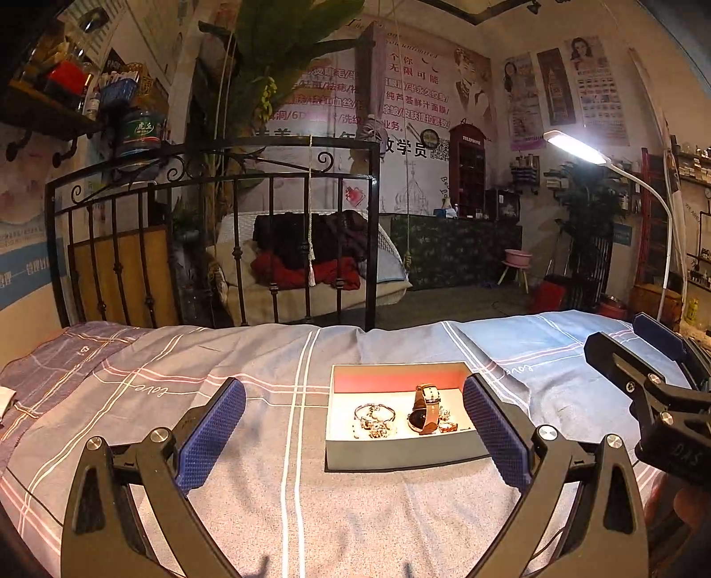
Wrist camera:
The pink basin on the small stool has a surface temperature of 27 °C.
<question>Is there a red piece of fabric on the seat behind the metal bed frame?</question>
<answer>Yes, there is a red piece of fabric on the seat behind the bed frame.</answer>
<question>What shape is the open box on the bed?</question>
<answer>The open box is rectangular.</answer>
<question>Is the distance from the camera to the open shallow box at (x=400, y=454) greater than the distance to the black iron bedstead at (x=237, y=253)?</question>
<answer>Nope.</answer>
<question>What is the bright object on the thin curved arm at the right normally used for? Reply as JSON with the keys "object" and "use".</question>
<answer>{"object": "lamp", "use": "giving light"}</answer>
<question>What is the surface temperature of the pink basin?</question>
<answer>The surface temperature of the pink basin is 27 °C.</answer>
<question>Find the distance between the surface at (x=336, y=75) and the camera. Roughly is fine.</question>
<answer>214cm.</answer>
